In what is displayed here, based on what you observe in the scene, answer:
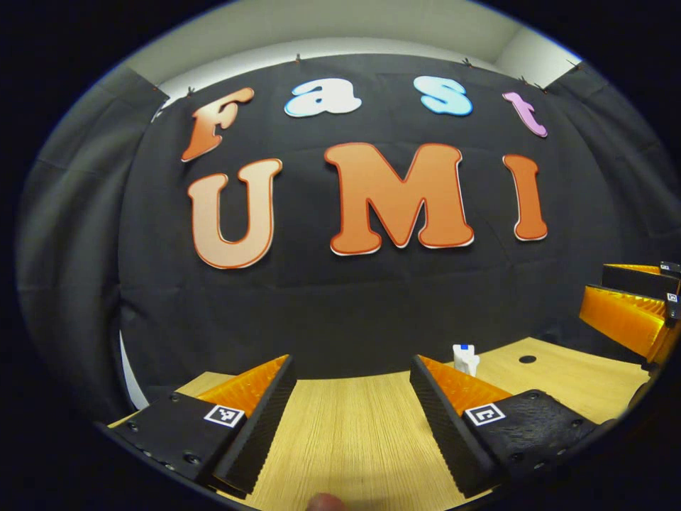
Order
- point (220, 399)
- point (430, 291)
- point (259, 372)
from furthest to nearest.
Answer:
point (430, 291), point (259, 372), point (220, 399)

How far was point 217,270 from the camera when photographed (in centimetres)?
52.9

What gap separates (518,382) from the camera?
12.67 inches

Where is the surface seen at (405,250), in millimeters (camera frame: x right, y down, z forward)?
(149, -12, 507)

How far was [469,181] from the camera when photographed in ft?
1.69

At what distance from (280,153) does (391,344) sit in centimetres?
61.9

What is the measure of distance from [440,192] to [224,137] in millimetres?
648

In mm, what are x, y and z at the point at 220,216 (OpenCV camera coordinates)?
(-319, -119, 534)

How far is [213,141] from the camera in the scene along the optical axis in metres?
0.55

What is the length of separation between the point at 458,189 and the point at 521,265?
12.92 inches

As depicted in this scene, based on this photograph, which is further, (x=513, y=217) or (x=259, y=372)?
(x=513, y=217)

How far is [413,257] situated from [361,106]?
0.50 metres

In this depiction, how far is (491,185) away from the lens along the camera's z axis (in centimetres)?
52.0

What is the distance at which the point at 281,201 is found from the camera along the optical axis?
51.7cm

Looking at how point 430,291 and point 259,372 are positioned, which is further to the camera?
point 430,291

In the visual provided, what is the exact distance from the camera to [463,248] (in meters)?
0.51

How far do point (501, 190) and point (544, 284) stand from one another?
38.9 centimetres

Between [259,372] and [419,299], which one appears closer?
[259,372]

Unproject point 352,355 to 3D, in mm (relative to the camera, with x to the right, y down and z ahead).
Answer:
(27, 284, 516)

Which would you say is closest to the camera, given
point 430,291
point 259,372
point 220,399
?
point 220,399

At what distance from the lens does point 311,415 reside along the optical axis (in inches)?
14.47

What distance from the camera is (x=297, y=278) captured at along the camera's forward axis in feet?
1.68

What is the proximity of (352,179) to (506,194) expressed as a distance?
18.37 inches
